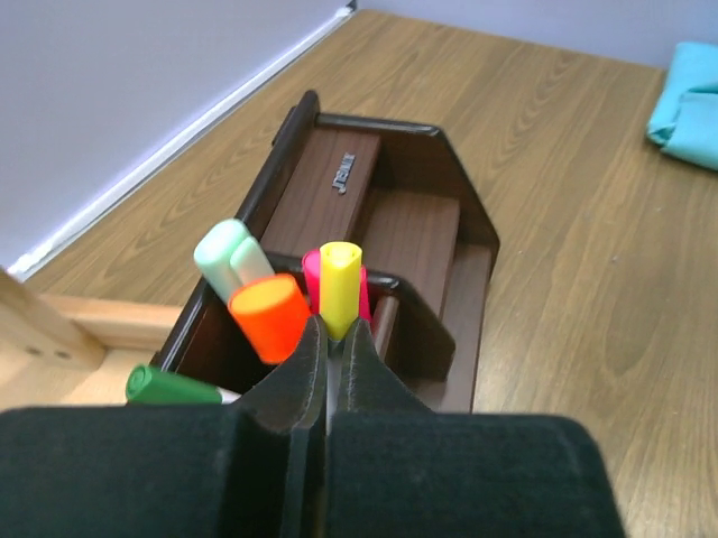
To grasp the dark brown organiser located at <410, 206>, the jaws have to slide right.
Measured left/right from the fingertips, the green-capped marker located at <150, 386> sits 61 millimeters left.
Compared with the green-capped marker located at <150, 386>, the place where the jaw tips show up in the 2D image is higher.
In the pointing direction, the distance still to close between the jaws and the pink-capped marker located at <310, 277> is 23 millimeters.
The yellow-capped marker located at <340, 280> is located 27 millimeters from the end effector's fingertips.
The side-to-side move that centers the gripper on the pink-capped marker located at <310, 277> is 13 millimeters left.
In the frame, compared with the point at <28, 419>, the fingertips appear higher.
